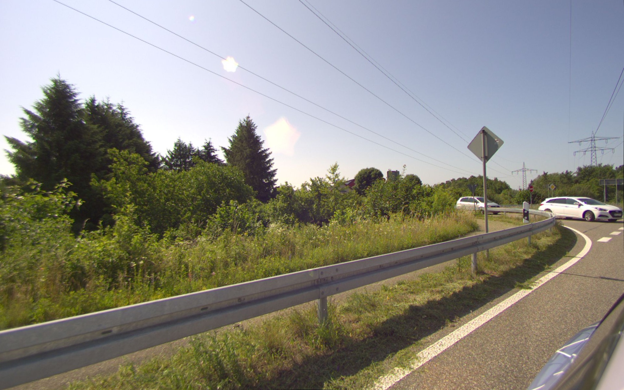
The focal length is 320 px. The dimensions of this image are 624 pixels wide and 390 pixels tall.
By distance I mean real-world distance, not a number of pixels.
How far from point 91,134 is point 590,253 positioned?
35831 millimetres

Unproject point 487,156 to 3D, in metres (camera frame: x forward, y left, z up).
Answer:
(7.19, -3.99, 0.74)

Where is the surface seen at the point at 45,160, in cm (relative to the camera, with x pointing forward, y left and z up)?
(2343, 1902, 219)

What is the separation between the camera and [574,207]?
20443 millimetres

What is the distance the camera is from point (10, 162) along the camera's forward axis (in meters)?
23.6

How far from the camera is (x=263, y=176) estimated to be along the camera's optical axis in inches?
1600

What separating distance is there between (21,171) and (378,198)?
82.1 ft

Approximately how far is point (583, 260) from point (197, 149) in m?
65.6

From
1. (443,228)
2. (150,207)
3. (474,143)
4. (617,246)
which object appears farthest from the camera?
(150,207)

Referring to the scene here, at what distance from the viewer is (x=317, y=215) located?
22059 mm

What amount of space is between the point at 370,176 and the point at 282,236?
64950 mm

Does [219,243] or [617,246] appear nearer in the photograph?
[219,243]

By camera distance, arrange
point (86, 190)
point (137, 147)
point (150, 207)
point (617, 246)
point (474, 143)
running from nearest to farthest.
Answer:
point (474, 143) < point (617, 246) < point (150, 207) < point (86, 190) < point (137, 147)

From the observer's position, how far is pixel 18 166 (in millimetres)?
22821

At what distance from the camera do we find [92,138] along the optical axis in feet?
95.3

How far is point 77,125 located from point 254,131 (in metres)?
20.6

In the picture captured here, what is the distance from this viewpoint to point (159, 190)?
23.6 metres

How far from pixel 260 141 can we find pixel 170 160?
24.0 metres

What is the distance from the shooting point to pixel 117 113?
3806 centimetres

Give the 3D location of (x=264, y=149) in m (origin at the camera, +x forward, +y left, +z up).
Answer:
(43.11, 5.78, 5.36)

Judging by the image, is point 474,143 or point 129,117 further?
point 129,117

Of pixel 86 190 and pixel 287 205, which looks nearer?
pixel 287 205

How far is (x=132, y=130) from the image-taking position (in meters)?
41.2
